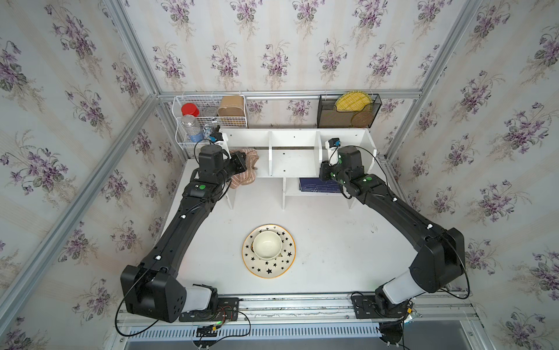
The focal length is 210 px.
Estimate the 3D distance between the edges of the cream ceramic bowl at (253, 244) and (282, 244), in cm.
11.9
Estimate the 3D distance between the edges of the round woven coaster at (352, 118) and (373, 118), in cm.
10.0
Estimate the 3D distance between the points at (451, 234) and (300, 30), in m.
0.817
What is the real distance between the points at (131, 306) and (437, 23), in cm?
125.3
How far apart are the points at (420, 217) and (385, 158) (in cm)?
85.5
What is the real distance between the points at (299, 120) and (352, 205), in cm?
50.0
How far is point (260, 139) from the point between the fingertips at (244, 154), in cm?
12.9
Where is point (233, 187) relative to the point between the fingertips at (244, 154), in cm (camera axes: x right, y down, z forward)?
-4.5, 12.0, 1.6
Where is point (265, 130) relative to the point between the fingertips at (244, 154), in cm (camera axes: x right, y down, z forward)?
7.4, -9.9, 5.3
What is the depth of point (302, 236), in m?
0.920
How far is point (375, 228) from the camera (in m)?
0.952
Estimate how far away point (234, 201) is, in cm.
103.4
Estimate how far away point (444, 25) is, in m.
0.793
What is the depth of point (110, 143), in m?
0.722
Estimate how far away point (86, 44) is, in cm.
63.1
